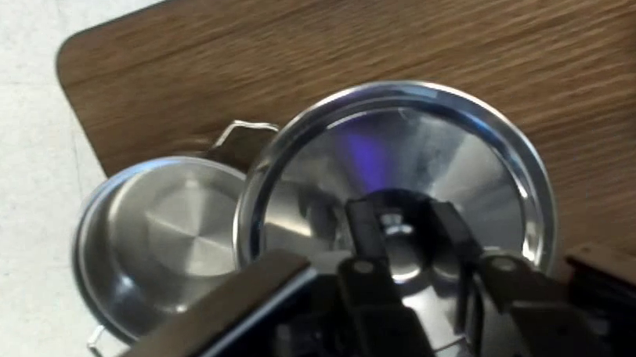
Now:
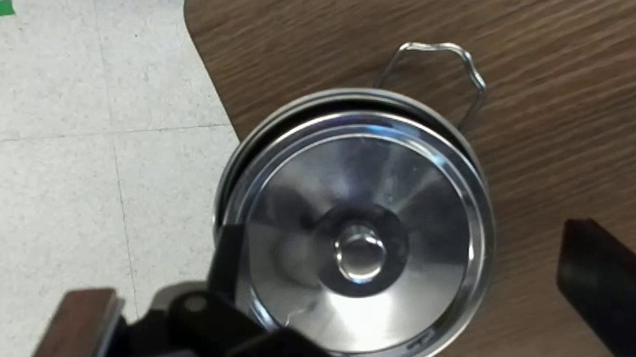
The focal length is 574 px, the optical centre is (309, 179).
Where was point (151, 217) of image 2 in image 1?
hidden
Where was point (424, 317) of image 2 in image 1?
hidden
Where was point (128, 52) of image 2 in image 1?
[84, 4]
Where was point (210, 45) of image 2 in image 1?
[78, 97]
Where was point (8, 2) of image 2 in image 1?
out of view
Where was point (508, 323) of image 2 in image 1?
hidden
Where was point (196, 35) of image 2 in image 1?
[65, 88]
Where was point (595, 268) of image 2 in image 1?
on the gripper
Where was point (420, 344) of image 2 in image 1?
out of view
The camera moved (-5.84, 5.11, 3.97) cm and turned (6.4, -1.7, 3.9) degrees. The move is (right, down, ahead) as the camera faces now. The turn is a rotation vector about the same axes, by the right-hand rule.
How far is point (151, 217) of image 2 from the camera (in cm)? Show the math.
In image 1: hidden, so can't triangulate
Depth by eye ≈ 97.5 cm
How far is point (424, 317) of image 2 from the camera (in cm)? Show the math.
In image 1: hidden, so can't triangulate
Depth by eye ≈ 17.9 cm
